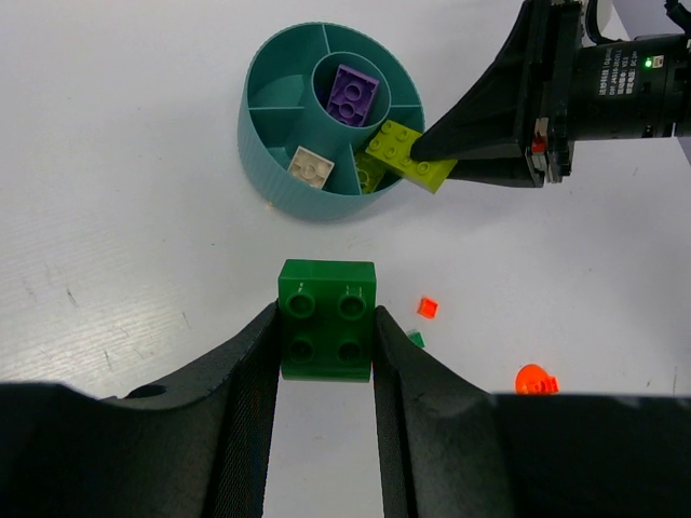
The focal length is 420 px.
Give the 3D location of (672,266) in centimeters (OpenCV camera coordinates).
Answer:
(44.7, 0.6, 57.0)

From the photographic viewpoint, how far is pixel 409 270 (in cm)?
42.9

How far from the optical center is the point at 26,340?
0.309 meters

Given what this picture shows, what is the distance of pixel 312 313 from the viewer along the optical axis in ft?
0.444

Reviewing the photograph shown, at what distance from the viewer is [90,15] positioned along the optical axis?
14.47 inches

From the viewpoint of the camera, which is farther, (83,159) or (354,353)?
(83,159)

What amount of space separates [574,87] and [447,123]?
7.8 centimetres

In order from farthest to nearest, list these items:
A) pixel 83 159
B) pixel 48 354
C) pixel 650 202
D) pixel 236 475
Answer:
pixel 650 202, pixel 83 159, pixel 48 354, pixel 236 475

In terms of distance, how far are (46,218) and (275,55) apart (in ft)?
0.732

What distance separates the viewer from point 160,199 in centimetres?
36.0

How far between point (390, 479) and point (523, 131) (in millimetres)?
224

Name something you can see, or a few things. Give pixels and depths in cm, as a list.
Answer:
- purple brick (352, 96): 32.1 cm
- dark green square plastic brick (327, 319): 13.6 cm

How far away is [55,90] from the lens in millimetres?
347

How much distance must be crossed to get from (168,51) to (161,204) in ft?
0.484

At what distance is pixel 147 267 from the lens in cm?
34.6

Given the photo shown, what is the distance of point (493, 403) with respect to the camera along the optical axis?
0.122ft

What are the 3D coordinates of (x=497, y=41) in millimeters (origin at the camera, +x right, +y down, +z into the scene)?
(196, -281, 534)
